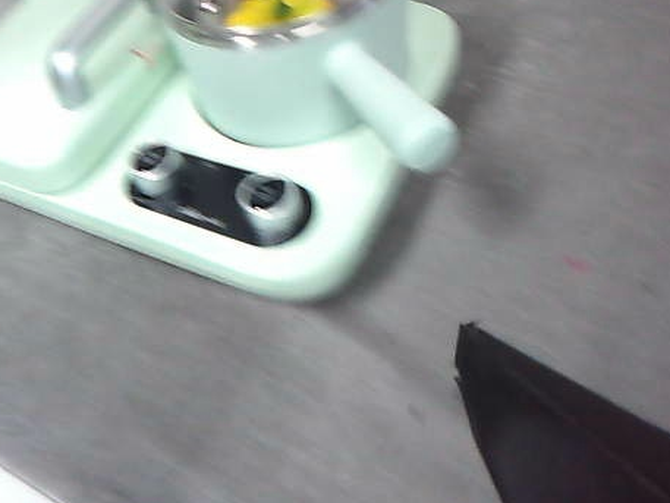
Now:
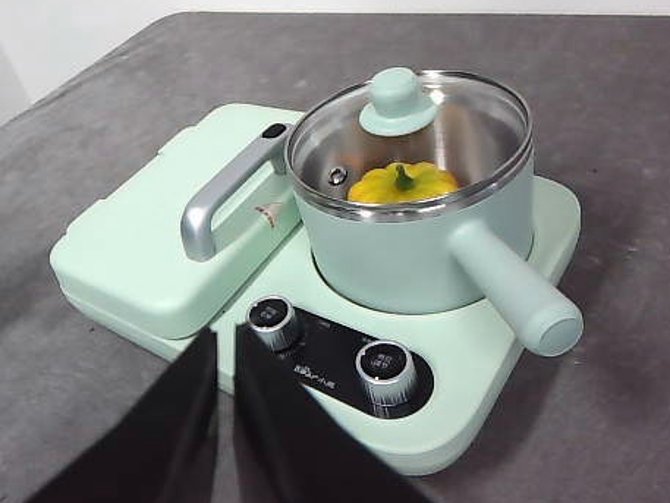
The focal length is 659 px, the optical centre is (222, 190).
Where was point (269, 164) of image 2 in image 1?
[138, 0]
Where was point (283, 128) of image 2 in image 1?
out of view
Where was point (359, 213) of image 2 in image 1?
[235, 40]
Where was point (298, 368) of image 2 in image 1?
[182, 209]
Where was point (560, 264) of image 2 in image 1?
[435, 87]
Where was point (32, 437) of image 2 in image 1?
out of view
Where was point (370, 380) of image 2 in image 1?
[253, 212]
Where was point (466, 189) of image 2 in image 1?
[343, 9]
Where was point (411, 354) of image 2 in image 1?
[293, 184]
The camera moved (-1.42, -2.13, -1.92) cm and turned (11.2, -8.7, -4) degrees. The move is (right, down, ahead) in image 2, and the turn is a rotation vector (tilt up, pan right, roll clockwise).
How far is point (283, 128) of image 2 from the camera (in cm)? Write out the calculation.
In image 1: out of view, so can't triangulate
Depth ≈ 52.2 cm
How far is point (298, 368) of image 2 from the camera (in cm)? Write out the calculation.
In image 1: (182, 209)
Lens distortion: small
Without the rotation = (182, 209) rotated by (-11.2, 8.7, 4) degrees = (277, 341)
Shift in y = 341 - 368 = -27 px
Pixels from centre = 341 - 190 = 151 px
Depth = (focal length × move down - pixels from centre × move ahead) / shift = (659 × (-2.13) - 151 × (-1.92)) / (-27) = (-1403.67 - (-289.92)) / (-27) = -1113.75 / (-27) = 41.2 cm
